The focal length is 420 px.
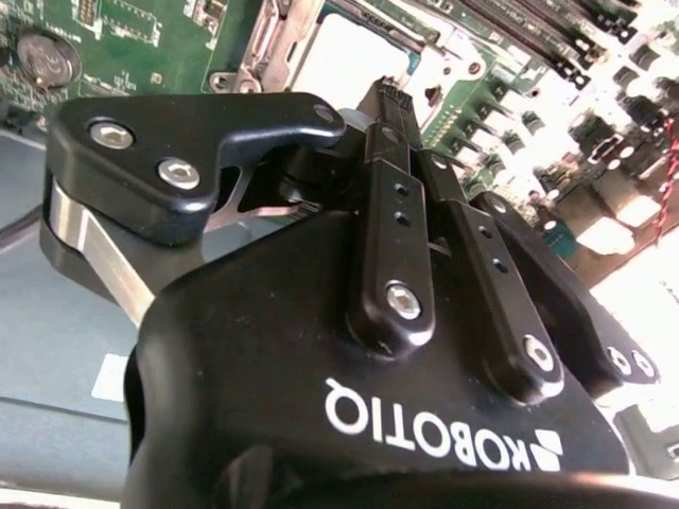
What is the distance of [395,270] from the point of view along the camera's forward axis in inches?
2.68

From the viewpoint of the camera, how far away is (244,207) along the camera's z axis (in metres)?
0.10

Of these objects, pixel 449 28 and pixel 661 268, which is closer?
pixel 449 28

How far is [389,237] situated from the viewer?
75 mm

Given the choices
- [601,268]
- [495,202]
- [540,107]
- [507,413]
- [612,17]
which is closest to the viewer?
[507,413]

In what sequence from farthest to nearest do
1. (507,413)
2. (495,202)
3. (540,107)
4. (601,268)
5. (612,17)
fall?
(601,268) → (540,107) → (612,17) → (495,202) → (507,413)

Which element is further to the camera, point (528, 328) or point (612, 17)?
point (612, 17)

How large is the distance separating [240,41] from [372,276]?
14.6 cm

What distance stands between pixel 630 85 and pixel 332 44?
0.421 ft

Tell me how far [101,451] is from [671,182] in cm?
26.1

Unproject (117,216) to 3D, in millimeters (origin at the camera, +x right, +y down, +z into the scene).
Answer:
(-36, -6, 69)

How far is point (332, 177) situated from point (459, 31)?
106mm

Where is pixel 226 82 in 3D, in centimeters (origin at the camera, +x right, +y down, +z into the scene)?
(-4.8, -7.4, 18.2)

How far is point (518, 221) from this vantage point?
4.40 inches

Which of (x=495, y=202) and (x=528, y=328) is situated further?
(x=495, y=202)

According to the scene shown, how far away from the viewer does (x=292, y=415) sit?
50 millimetres

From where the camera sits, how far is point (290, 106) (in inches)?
3.96

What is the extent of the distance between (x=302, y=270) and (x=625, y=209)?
198mm

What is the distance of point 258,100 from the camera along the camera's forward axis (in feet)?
0.32

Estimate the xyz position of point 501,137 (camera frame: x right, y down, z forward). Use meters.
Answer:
(0.078, -0.056, 0.203)

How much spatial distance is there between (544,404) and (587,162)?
0.19 metres

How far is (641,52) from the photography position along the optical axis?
17.4 cm

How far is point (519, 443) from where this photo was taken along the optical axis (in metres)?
0.06
